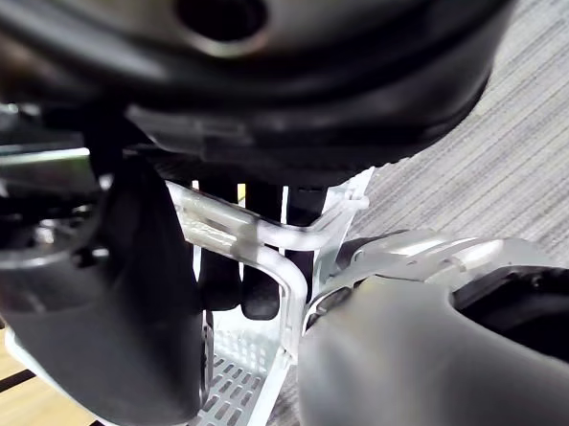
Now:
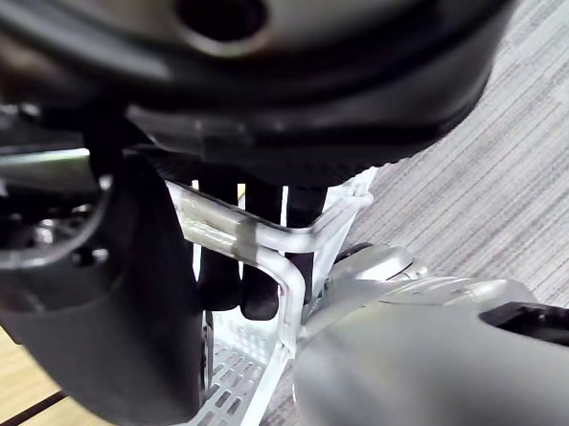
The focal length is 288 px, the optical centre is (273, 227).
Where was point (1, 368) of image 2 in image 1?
hidden
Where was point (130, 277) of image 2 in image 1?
on the gripper
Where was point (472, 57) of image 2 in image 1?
on the gripper
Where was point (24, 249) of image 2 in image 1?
on the gripper
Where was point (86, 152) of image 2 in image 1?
on the gripper
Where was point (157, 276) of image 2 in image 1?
on the gripper
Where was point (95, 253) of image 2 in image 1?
on the gripper
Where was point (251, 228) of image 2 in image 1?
moved
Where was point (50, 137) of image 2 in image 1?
on the gripper
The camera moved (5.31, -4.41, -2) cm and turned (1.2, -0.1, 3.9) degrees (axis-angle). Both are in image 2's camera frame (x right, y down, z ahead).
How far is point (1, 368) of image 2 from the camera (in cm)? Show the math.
In image 1: hidden, so can't triangulate
Depth ≈ 41.4 cm
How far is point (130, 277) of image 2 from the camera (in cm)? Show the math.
In image 1: it moves with the camera, so can't triangulate
Depth ≈ 5.0 cm
